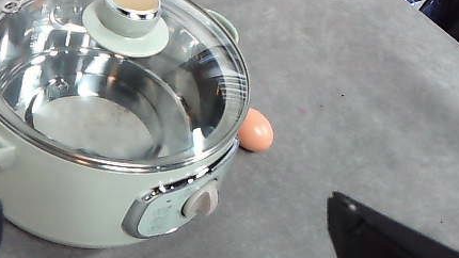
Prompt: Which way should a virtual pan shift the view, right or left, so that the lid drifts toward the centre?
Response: left

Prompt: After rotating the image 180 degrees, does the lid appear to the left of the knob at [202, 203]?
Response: no

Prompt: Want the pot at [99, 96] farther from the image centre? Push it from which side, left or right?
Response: right

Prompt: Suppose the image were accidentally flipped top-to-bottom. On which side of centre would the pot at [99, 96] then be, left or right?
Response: left

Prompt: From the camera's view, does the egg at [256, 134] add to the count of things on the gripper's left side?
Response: no

